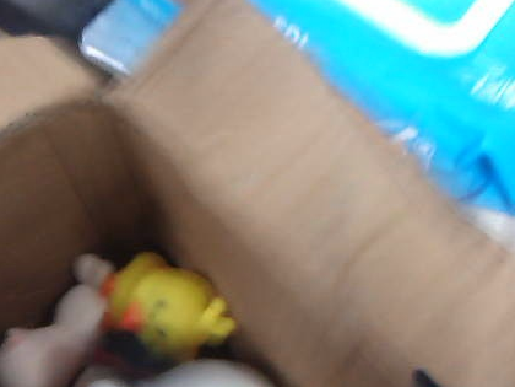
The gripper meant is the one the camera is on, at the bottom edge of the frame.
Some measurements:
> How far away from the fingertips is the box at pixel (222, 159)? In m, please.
0.092 meters
